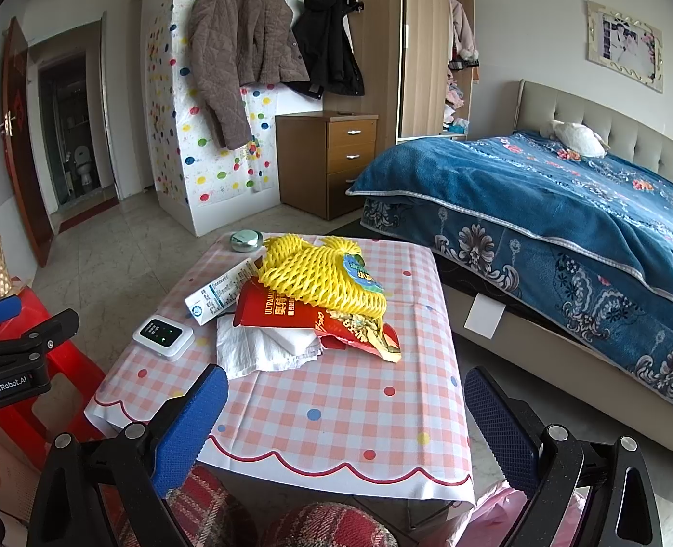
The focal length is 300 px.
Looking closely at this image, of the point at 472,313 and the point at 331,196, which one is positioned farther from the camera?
the point at 331,196

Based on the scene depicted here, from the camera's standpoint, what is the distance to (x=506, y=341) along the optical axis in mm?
655

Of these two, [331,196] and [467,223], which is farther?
[331,196]

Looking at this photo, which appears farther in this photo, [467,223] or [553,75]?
[553,75]

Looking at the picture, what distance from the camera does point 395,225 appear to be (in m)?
0.745

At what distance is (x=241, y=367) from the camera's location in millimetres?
320

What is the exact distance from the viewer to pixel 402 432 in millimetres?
267

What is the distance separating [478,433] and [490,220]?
0.545 meters

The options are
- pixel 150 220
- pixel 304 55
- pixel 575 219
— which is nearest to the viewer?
pixel 575 219

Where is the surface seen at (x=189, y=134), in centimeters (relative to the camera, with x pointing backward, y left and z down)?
(-125.9, 74.6, -71.2)

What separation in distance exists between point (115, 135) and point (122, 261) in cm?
173.4

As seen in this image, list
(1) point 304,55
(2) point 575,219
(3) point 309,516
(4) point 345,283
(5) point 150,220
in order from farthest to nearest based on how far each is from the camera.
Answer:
(5) point 150,220, (1) point 304,55, (2) point 575,219, (4) point 345,283, (3) point 309,516

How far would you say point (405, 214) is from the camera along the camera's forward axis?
70.8 cm

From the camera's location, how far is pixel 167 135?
52.10 inches

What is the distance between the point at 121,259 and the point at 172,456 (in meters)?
1.792

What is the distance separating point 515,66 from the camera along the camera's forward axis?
5.427 ft

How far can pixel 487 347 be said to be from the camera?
27.65 inches

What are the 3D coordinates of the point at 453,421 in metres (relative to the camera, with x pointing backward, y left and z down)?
(-0.283, -0.129, 0.164)

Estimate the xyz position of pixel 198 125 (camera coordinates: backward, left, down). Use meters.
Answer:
(-1.268, 0.705, -0.763)

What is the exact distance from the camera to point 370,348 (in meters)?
0.329

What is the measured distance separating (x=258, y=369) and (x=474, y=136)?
8.633 feet

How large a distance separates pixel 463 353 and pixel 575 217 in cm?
57.5

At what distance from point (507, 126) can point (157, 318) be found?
2.647 meters
